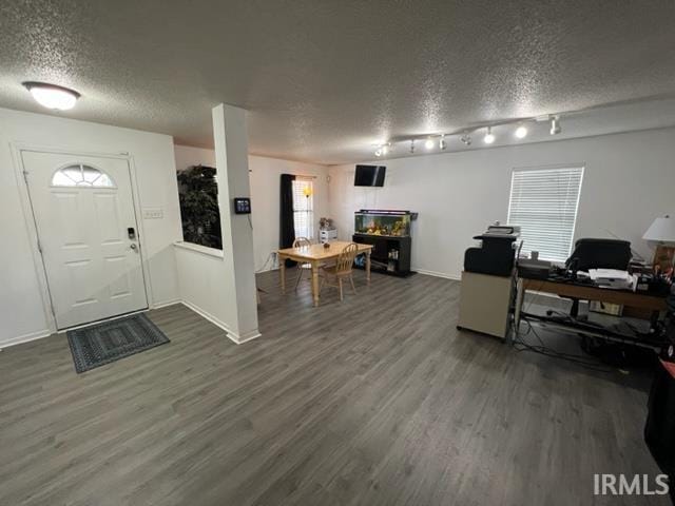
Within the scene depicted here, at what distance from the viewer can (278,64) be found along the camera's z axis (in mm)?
1748

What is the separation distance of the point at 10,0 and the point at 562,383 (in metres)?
4.03

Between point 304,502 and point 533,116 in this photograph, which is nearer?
point 304,502

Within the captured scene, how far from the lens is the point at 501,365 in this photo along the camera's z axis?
2.43 meters

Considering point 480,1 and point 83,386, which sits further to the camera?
point 83,386

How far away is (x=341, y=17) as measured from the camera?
128 centimetres

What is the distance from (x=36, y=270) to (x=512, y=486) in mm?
4502

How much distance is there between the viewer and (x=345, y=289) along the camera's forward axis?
452 centimetres

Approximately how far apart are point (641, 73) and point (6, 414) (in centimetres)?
503

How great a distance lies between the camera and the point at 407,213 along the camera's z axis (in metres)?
5.35

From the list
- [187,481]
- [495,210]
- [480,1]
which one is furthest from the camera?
[495,210]

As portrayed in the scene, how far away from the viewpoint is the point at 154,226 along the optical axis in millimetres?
3617

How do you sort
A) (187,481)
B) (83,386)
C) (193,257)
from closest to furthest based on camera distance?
(187,481) < (83,386) < (193,257)

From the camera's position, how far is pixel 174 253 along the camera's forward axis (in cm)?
383

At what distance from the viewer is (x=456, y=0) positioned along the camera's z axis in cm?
117

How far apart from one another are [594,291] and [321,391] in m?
2.61

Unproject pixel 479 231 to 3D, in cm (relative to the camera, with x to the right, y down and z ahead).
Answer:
(253, -39, 473)

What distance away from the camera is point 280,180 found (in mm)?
5703

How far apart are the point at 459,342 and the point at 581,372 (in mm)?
985

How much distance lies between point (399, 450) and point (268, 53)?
8.29ft

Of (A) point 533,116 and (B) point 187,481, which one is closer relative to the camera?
(B) point 187,481

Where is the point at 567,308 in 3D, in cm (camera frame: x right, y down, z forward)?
(324, 78, 373)

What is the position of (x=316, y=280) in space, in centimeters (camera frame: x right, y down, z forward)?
(-29, 40, 379)
